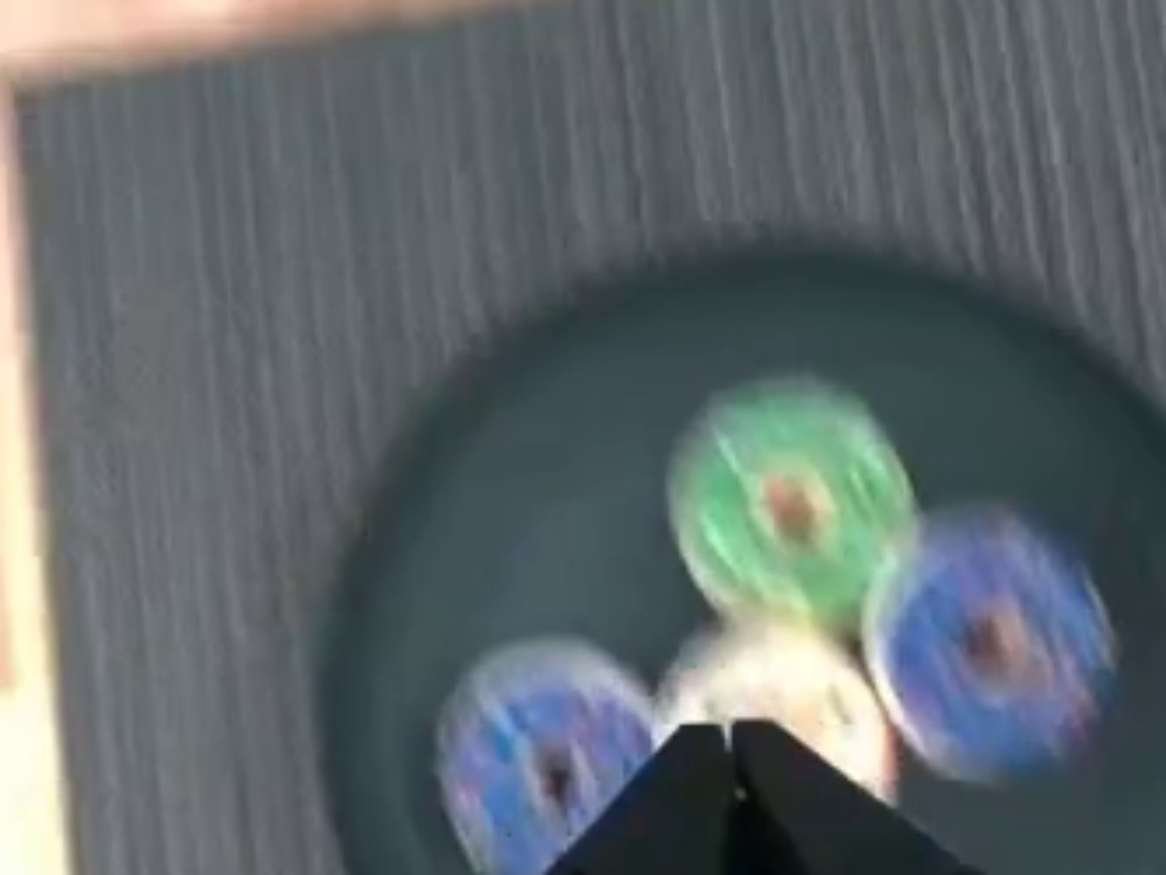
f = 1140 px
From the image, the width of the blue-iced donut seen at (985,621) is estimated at 52 millimeters.
